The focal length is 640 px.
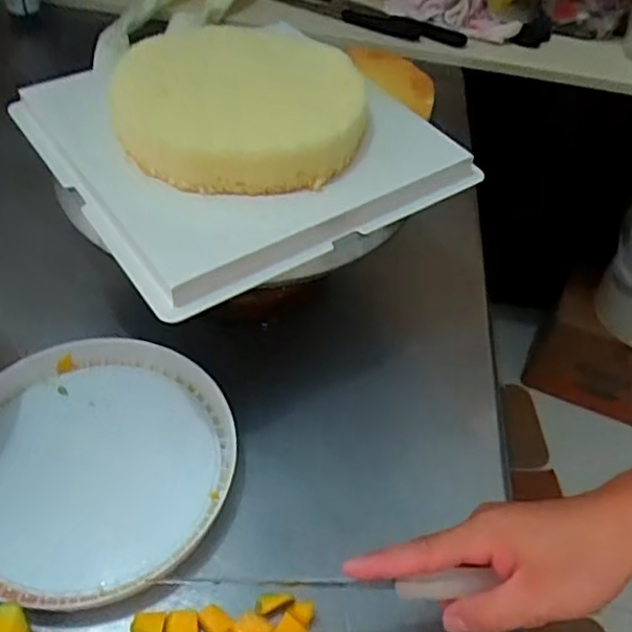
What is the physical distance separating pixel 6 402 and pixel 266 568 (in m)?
0.235

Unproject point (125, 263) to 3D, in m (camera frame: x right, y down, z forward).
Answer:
(-0.125, -0.035, 0.419)

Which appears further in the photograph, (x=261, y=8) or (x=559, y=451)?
(x=559, y=451)

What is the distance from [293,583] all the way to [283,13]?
2.512 feet

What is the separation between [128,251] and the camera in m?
0.423

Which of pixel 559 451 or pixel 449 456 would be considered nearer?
pixel 449 456

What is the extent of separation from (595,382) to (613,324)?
0.669 ft

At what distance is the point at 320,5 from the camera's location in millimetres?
934

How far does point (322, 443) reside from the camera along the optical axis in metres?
0.506

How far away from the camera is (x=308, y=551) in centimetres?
44.9

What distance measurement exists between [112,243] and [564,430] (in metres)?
1.456

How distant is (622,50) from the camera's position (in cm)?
102.1

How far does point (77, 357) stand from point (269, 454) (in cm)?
17.6

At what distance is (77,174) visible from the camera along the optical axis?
470 mm

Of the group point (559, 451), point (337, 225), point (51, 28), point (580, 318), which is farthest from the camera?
point (559, 451)

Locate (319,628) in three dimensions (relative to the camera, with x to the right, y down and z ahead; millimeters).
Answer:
(2, 200, 408)

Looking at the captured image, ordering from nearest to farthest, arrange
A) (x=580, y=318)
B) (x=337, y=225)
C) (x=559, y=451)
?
1. (x=337, y=225)
2. (x=580, y=318)
3. (x=559, y=451)

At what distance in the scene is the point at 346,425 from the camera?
0.519 meters

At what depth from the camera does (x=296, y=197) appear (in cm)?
45.2

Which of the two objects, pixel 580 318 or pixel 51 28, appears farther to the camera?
pixel 580 318

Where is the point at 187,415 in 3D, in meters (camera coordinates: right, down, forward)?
(-0.100, 0.078, 0.499)

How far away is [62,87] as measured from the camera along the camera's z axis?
51.3cm

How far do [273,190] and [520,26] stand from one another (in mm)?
715
